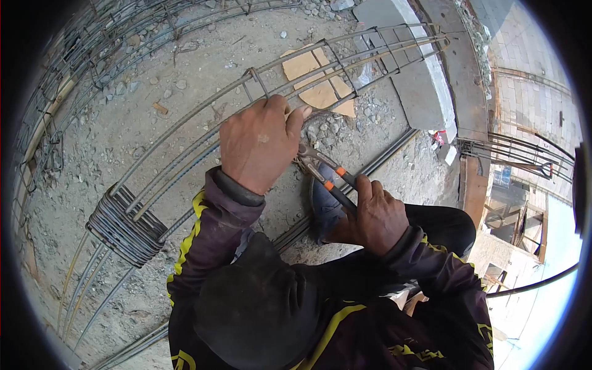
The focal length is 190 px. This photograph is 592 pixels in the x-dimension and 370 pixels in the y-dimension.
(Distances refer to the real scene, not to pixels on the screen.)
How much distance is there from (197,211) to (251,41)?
1.582 feet

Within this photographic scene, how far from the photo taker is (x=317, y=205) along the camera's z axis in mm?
542

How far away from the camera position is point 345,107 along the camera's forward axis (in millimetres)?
582

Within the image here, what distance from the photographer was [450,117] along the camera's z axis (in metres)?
0.563

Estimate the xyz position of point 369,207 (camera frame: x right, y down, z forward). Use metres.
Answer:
(0.102, 0.025, 0.258)

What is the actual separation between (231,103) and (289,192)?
308mm

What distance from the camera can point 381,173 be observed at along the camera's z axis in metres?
0.726

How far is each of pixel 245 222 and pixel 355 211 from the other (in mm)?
172

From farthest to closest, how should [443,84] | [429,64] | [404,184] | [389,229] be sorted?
[404,184]
[443,84]
[429,64]
[389,229]

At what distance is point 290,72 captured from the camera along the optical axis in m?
0.470

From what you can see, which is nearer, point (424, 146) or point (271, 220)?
point (271, 220)

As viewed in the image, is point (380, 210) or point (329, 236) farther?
point (329, 236)

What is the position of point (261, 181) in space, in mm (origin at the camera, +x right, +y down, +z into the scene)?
(-39, -9, 198)

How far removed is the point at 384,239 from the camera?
0.817 feet

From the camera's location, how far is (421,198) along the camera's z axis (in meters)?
0.944

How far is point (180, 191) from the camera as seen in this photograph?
0.430 meters

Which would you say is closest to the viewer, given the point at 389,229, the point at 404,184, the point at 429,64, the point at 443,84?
the point at 389,229

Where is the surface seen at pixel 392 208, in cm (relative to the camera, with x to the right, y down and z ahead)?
(13.8, 2.6, 25.4)

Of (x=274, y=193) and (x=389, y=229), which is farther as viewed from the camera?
(x=274, y=193)

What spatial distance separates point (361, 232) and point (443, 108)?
658 millimetres

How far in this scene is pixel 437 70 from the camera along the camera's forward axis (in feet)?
1.564

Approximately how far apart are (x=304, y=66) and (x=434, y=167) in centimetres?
98.2

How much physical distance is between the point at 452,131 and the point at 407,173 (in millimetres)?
507
